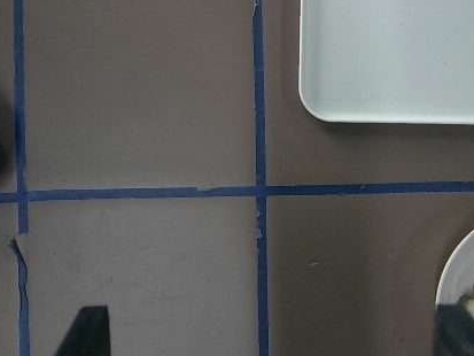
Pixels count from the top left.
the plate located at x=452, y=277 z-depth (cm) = 51.5
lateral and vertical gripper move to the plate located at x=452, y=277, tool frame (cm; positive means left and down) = -20.4, 12.6
